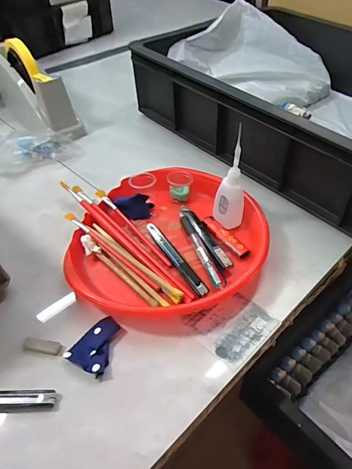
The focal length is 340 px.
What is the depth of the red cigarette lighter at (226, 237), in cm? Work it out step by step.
Edge pixels: (205, 218), (246, 256)
Physical size parallel to the image plane ~ 7.4 cm
Size in pixels = sqrt((246 - 205)**2 + (256 - 218)**2) = 56 px
Distance from the camera = focal length * physical size / size in pixels = 340 * 7.4 / 56 = 44.9 cm
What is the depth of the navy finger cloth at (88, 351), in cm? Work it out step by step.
Edge pixels: (77, 366), (119, 325)
Physical size parallel to the image plane ~ 6.2 cm
Size in pixels = sqrt((119 - 77)**2 + (366 - 325)**2) = 59 px
Distance from the camera = focal length * physical size / size in pixels = 340 * 6.2 / 59 = 35.7 cm
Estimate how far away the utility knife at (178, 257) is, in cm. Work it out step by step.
Edge pixels: (147, 224), (205, 295)
Physical size parallel to the image plane ~ 11.4 cm
Size in pixels = sqrt((205 - 147)**2 + (295 - 224)**2) = 92 px
Distance from the camera = focal length * physical size / size in pixels = 340 * 11.4 / 92 = 42.1 cm
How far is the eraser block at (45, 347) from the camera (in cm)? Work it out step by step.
Edge pixels: (23, 342), (63, 350)
Physical size parallel to the image plane ~ 4.2 cm
Size in pixels = sqrt((63 - 23)**2 + (350 - 342)**2) = 41 px
Distance from the camera = focal length * physical size / size in pixels = 340 * 4.2 / 41 = 34.8 cm
